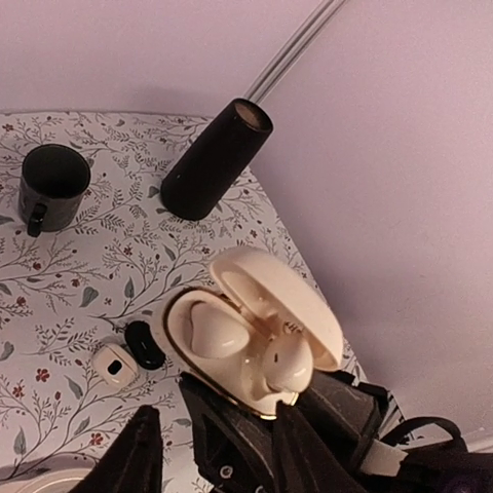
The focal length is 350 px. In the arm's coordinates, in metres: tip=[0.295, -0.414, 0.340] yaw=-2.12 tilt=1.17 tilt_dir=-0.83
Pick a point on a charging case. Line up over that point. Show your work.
Charging case: pixel (251, 331)
Where the gripper would land: (55, 440)
Gap right in the picture: about 0.004 m
Gap up in the picture: about 0.025 m
Picture right, in the arm's axes = (cos(yaw), sin(yaw)) = (cos(-2.12), sin(-2.12)) = (-0.522, -0.853)
Picture up, in the arm's axes = (-sin(yaw), cos(yaw)) = (0.853, -0.522)
Move = gap right * picture right + gap up * picture up = 0.004 * (-0.522, -0.853) + 0.025 * (0.853, -0.522) = (0.019, -0.016) m
Goal = tip + move = (0.295, -0.414) + (0.019, -0.016) = (0.314, -0.430) m
Length of the move = sqrt(0.019^2 + (-0.016)^2) = 0.025 m
Lined up before the move (within 0.02 m)? 0.025 >= 0.02, so no
